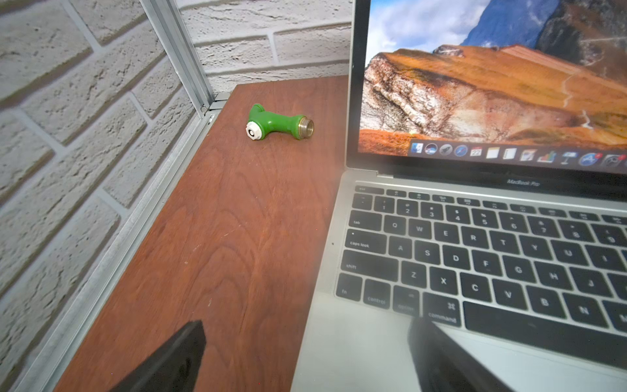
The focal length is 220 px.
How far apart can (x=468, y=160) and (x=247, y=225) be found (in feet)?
0.697

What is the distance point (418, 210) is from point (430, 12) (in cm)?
13.5

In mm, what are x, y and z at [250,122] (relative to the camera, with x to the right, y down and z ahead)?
(-78, -100, 295)

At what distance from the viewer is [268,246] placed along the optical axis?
0.666 feet

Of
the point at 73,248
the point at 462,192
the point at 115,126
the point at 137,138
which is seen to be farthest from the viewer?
the point at 137,138

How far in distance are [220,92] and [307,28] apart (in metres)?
0.208

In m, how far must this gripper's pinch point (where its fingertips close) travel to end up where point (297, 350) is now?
0.070

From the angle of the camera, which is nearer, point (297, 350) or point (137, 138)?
point (297, 350)

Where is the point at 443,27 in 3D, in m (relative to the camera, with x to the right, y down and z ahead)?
(0.093, -0.112, 0.150)

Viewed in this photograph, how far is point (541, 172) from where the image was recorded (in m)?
0.180

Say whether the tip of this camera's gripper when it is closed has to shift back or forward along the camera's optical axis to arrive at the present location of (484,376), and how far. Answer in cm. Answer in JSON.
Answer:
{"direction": "back", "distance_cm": 3.3}

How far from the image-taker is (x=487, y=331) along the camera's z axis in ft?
0.446

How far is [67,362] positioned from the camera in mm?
187

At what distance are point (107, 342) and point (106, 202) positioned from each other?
0.159 metres

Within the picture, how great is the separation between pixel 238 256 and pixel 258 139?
0.166 m

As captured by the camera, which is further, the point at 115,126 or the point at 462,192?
the point at 115,126

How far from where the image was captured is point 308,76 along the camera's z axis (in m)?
0.394

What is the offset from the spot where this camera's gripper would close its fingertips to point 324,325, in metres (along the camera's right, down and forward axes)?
(0.011, 0.030, 0.058)

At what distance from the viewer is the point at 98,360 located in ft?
0.576

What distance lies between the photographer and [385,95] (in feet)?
0.599

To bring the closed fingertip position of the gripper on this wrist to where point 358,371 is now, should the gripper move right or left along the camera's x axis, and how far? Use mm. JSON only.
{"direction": "right", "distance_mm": 31}

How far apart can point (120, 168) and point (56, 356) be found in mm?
194

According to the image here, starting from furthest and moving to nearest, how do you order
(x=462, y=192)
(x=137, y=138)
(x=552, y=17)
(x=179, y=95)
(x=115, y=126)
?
(x=179, y=95), (x=137, y=138), (x=115, y=126), (x=462, y=192), (x=552, y=17)

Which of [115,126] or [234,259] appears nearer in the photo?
[234,259]

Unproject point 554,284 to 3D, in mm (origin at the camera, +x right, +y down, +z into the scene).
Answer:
(163, 51, 145)

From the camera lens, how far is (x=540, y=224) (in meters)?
0.171

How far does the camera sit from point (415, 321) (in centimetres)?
9.1
